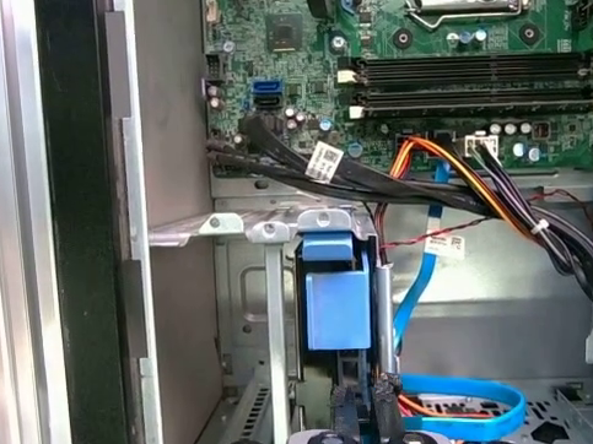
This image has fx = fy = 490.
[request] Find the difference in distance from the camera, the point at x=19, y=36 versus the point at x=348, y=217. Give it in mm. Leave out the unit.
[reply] 171
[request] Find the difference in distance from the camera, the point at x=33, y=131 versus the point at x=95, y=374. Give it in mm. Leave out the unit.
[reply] 179
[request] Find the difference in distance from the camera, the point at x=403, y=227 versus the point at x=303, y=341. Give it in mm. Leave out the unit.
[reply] 134
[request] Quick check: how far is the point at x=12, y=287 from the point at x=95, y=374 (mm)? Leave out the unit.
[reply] 233
